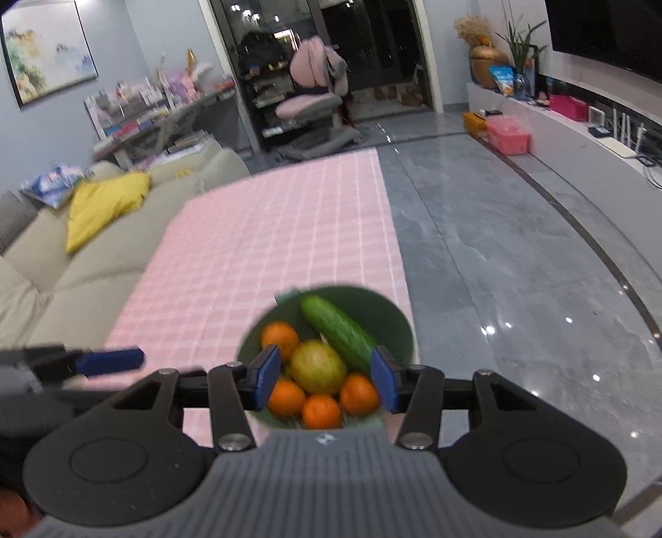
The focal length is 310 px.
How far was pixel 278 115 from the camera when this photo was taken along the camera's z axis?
2001 mm

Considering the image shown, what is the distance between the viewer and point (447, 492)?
0.132ft

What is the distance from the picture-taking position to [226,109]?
7.845 ft

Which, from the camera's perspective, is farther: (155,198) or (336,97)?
(336,97)

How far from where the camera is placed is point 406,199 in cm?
143.3

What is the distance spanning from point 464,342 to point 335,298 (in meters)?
0.589

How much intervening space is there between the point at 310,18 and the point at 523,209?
7.979ft

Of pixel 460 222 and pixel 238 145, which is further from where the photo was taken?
pixel 238 145

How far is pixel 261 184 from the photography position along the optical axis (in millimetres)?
931

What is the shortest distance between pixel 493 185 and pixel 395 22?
2.705 m

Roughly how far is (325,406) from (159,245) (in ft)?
2.486

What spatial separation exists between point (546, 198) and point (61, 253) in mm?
2267

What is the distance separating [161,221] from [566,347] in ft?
4.440

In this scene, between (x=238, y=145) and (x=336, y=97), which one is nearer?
(x=336, y=97)

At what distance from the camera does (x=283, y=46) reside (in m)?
2.083

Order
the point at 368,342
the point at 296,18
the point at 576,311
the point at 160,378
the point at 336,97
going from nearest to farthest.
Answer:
the point at 160,378, the point at 368,342, the point at 576,311, the point at 336,97, the point at 296,18

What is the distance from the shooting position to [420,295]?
3.230ft

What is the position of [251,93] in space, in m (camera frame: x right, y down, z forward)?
(-0.665, -1.628, 2.320)

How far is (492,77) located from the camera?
163.8 centimetres

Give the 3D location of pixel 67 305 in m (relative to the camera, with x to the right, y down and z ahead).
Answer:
(-0.835, 0.084, 0.735)

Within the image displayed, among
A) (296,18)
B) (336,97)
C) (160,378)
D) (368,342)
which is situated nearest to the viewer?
(160,378)

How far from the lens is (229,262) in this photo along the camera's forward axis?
643mm

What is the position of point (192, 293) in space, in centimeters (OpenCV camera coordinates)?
(-27.6, 2.9, 59.5)
